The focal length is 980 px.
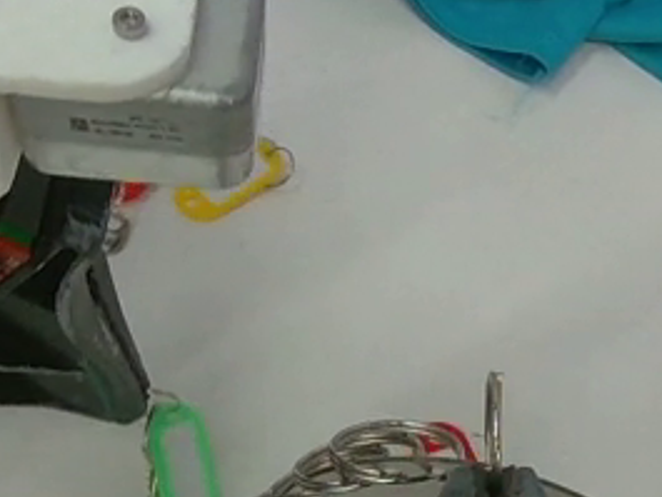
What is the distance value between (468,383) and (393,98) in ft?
0.479

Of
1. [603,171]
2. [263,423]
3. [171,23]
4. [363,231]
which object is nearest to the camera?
[171,23]

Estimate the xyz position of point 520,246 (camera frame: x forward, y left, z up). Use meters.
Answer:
(0.417, -0.081, 0.001)

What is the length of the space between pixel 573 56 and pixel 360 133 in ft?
0.404

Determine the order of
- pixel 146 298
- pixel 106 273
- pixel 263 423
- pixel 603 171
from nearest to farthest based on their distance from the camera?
pixel 106 273 < pixel 263 423 < pixel 146 298 < pixel 603 171

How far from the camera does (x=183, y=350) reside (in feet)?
1.230

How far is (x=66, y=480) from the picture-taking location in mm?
343

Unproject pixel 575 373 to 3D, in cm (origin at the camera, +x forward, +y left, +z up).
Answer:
(38.4, -9.8, -5.0)

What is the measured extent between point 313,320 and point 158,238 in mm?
69

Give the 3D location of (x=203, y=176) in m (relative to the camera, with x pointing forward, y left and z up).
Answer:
(0.194, 0.023, 0.013)

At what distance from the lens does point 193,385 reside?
36.7cm

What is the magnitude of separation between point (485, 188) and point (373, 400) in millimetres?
117

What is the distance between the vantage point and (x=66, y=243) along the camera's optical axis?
219 mm

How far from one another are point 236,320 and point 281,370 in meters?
0.027

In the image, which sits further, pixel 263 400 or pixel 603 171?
pixel 603 171

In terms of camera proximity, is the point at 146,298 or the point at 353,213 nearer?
the point at 146,298

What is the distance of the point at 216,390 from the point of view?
0.367 metres

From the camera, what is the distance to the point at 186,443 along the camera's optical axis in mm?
351

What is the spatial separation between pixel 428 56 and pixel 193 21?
0.308 m

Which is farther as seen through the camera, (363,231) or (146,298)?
(363,231)

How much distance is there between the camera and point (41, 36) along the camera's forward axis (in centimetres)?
17.6

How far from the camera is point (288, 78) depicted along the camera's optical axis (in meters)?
0.457

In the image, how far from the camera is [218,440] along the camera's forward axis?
356 millimetres
